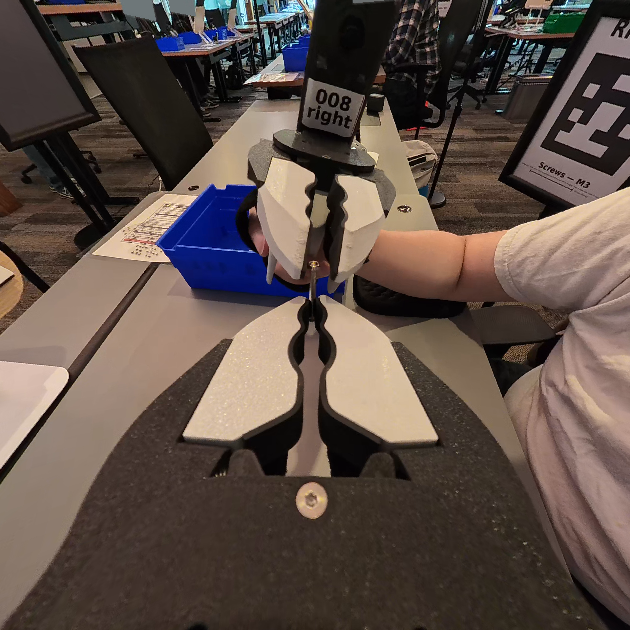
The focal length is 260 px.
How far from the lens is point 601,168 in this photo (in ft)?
1.695

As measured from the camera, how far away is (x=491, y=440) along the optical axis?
0.065 metres

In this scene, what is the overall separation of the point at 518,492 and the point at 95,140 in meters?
4.827

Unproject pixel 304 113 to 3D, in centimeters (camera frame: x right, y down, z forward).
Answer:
(-0.7, -14.4, 18.9)

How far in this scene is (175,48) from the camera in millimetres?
3039

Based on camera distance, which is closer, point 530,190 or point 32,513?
point 32,513

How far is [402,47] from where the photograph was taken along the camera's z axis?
1.502m

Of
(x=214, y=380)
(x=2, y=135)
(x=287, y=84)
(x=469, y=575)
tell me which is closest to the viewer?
(x=469, y=575)

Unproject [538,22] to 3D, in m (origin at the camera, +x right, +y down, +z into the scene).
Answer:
(2.785, -3.644, 3.296)

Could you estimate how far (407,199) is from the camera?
0.688 metres

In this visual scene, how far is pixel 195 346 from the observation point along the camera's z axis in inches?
15.93

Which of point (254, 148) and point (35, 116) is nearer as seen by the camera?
point (254, 148)

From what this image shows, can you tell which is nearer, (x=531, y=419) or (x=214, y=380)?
(x=214, y=380)

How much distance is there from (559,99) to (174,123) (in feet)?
4.173

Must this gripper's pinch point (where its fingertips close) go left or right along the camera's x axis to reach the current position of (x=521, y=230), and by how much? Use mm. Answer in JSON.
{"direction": "right", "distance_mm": 250}

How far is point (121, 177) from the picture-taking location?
256.4 cm

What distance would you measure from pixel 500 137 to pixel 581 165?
317.8cm

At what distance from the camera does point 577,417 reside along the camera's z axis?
28.8 centimetres

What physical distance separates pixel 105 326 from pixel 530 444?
0.651 m

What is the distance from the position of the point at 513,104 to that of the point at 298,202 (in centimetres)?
448.8

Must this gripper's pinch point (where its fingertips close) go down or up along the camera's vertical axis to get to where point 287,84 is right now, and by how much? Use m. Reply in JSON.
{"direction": "up", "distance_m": 1.261}

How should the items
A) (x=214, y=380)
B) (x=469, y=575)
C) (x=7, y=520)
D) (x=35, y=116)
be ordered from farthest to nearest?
(x=35, y=116)
(x=7, y=520)
(x=214, y=380)
(x=469, y=575)

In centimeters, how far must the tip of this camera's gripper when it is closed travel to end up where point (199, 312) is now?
36.0

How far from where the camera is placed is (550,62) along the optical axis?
12.755 feet

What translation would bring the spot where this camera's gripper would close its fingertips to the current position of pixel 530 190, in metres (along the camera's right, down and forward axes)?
(0.517, -0.292, 0.490)

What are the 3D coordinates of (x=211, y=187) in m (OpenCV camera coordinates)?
(-0.208, -0.256, 0.530)

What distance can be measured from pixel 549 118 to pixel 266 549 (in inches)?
33.12
